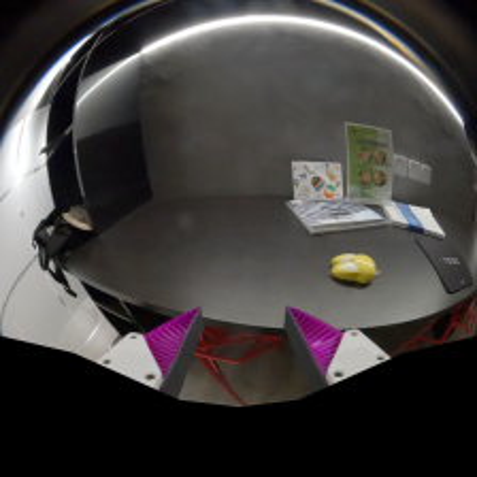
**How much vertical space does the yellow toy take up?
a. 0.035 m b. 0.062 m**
a

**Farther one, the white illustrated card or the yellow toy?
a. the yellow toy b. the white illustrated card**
b

